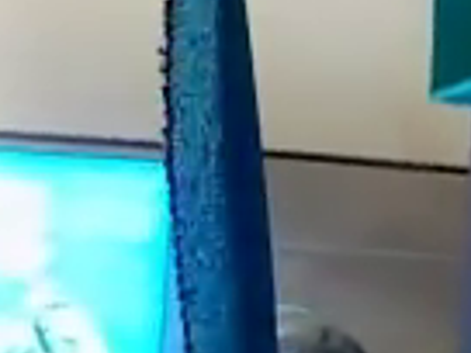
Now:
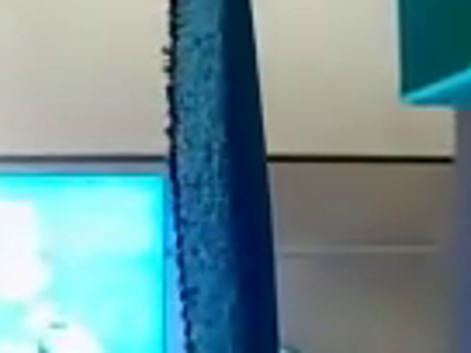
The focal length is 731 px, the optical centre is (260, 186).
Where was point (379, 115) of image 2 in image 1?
[393, 119]
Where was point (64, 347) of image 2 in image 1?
[61, 328]
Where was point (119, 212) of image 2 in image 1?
[126, 197]
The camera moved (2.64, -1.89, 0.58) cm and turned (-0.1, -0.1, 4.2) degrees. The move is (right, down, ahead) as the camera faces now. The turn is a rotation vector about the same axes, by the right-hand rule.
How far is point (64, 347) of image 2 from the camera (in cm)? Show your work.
In image 1: (61, 328)
Lens distortion: too large to triangulate
Depth by eye ≈ 182.0 cm
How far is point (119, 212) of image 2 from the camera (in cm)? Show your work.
In image 1: (126, 197)
Lens distortion: small
With the camera's turn undone = (126, 197) rotated by (0.1, 0.1, -4.2) degrees = (128, 205)
Shift in x = 128 - 119 = 9 px, too small to triangulate
Depth by eye ≈ 186.1 cm
